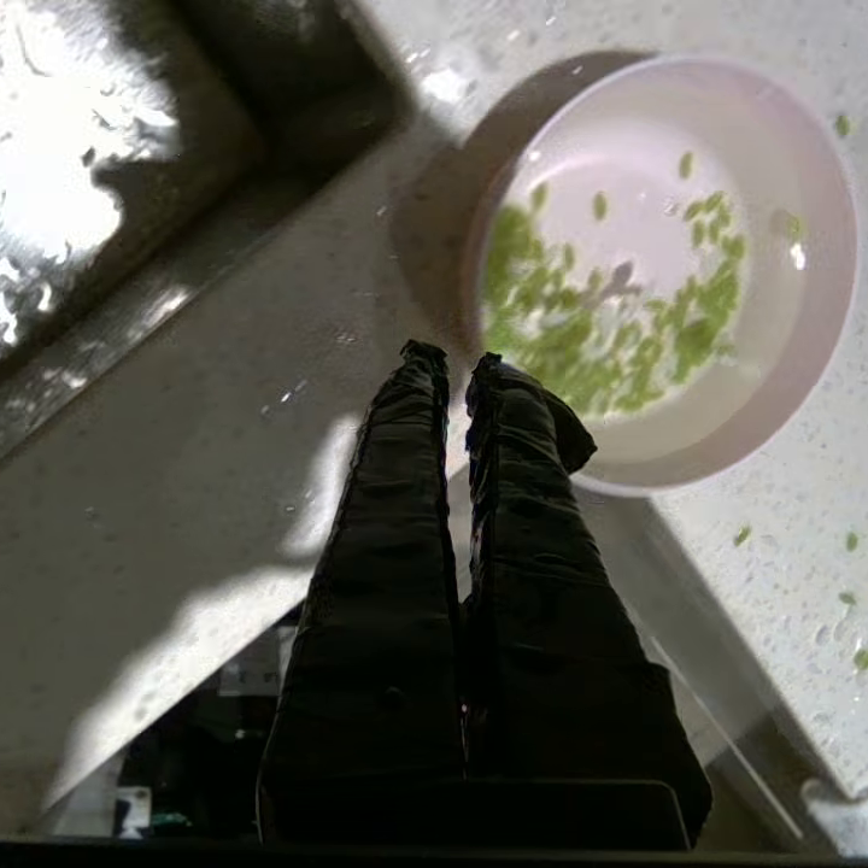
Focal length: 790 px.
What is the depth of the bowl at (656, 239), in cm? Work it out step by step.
Actual size ~ 13.5 cm
Endpoints: (560, 109), (789, 418)
Size in pixels = sqrt((789 - 560)**2 + (418 - 109)**2) = 385 px
Depth = focal length * actual size / size in pixels = 790 * 13.5 / 385 = 27.7 cm
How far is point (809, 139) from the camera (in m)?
0.256
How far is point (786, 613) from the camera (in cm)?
35.4
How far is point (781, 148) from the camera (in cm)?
26.2
